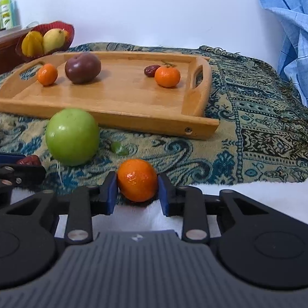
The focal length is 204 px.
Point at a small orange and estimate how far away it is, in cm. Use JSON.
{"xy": [137, 179], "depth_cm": 13.2}
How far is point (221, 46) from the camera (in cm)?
66.1
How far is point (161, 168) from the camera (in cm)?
19.5
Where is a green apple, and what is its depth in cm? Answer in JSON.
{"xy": [71, 136], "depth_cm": 18.1}
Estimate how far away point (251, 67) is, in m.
0.459
